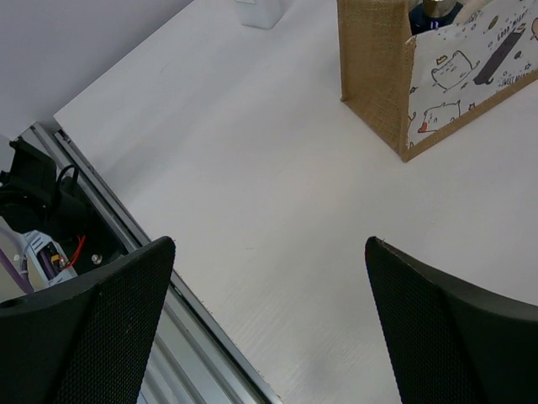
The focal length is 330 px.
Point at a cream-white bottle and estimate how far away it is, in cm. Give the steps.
Position in the image: (256, 13)
Endpoints: (238, 14), (282, 14)
Apparent size = 282 - 238 = 44 px
Physical size ≈ 8.1 cm
Distance = focal length × physical size / apparent size = 330 × 8.1 / 44 = 60.8 cm
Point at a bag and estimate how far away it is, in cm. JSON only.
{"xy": [417, 87], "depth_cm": 32.2}
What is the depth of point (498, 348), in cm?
6.1
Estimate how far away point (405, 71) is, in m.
0.304
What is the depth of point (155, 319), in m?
0.127
